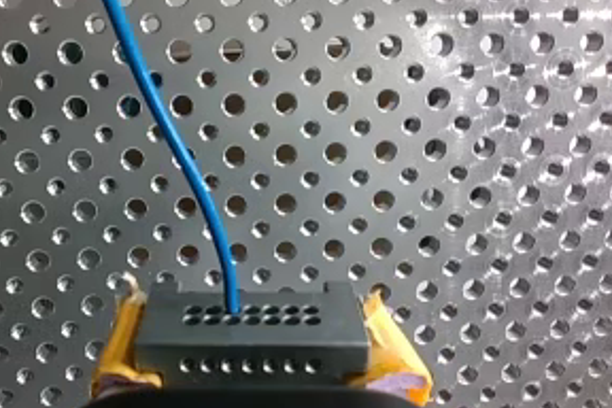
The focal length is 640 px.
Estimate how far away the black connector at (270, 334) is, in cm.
11.3
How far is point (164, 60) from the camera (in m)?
0.241
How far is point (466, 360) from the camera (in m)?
0.282
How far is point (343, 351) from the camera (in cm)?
11.1
